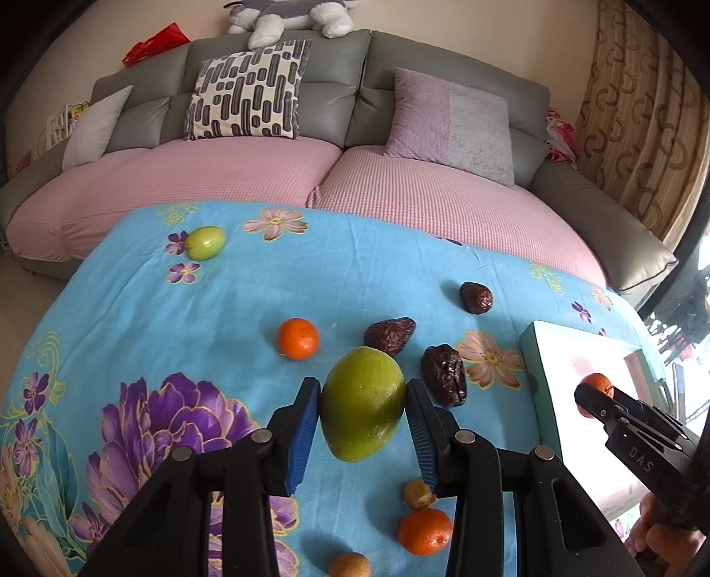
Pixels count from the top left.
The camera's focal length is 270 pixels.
Operator: Which one is more distant from the lens: the green fruit located at x=204, y=242 or the green mango located at x=363, y=403?
Robot: green fruit
Operator: Quick one: depth of the spot at pixel x=325, y=470, in cm? Roughly is fine.
Robot: 16
Operator: What's the depth to the spot at pixel x=301, y=218, in cm? Roughly is fine.
Robot: 35
Operator: Which has the lower depth value, the blue cloth located at x=221, y=310 or the spot at pixel x=593, y=306?
Robot: blue cloth located at x=221, y=310
Operator: Report the depth value at the spot at pixel x=314, y=460. (in cm) Roughly is fine.
Robot: 17
Operator: Which has the larger depth value, the spot at pixel x=210, y=245 or the spot at pixel x=208, y=139?
Robot: spot at pixel x=208, y=139
